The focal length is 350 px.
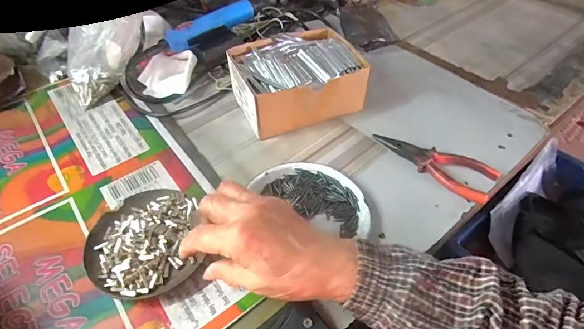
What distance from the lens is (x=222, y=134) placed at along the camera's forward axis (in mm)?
466

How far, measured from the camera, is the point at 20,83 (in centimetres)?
51.9

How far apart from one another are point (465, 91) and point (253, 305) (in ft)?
1.400

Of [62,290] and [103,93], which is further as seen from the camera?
[103,93]

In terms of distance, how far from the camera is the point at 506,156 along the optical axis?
445 mm

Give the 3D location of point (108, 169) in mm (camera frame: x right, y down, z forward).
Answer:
(-218, 6, 419)

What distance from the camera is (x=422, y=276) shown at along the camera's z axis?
0.255 meters

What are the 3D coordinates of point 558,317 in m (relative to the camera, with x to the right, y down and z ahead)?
(0.191, 0.109, 0.251)

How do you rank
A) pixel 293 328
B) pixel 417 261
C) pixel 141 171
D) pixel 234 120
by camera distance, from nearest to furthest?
pixel 417 261 < pixel 293 328 < pixel 141 171 < pixel 234 120

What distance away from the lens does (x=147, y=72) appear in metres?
0.524

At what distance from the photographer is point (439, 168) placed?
41.3 centimetres

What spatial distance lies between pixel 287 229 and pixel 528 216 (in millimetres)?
392

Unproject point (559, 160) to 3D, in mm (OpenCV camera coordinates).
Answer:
(435, -6, 572)

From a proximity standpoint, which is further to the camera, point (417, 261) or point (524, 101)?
point (524, 101)

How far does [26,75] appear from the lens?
52.9cm

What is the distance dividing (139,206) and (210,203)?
0.415ft

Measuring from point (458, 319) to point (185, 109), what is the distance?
413 millimetres

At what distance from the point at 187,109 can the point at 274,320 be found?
1.058ft

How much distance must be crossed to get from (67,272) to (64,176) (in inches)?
5.10

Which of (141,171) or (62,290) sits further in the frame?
(141,171)

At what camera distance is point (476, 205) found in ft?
1.262

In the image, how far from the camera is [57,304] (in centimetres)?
31.0

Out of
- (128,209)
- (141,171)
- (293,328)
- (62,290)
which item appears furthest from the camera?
(141,171)
